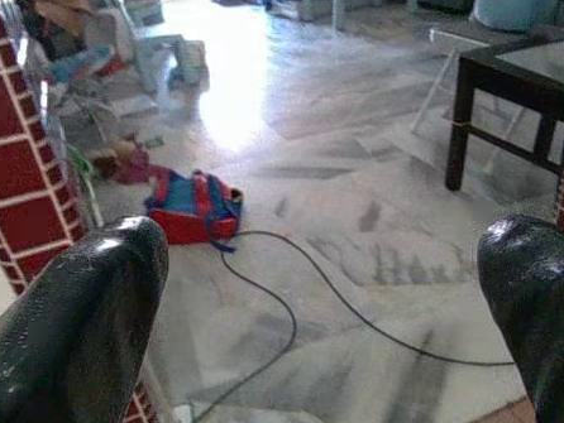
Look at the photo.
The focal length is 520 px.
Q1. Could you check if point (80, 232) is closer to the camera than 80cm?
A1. Yep.

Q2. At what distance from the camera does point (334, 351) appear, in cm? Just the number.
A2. 107.5

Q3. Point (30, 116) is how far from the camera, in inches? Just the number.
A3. 15.5

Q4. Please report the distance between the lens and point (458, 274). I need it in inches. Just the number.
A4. 48.4

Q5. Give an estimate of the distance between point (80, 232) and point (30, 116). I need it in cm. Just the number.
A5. 11.0

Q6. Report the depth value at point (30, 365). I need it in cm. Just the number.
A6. 5.9

